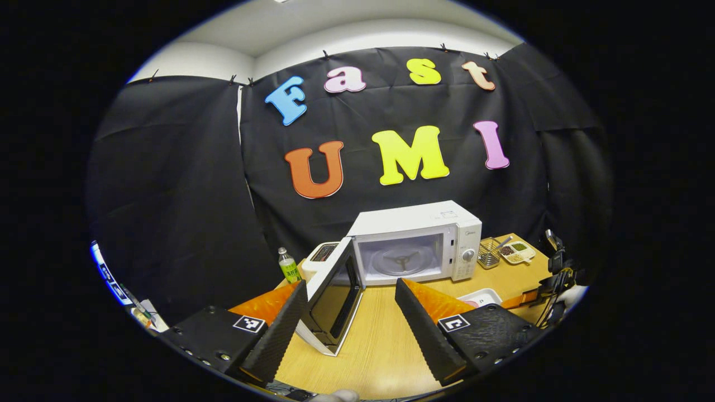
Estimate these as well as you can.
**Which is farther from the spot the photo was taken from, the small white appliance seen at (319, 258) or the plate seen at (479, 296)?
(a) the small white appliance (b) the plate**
a

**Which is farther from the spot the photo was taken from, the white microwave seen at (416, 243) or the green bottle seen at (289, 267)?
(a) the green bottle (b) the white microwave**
b

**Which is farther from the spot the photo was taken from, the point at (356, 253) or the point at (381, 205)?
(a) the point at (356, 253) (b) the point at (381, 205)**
b

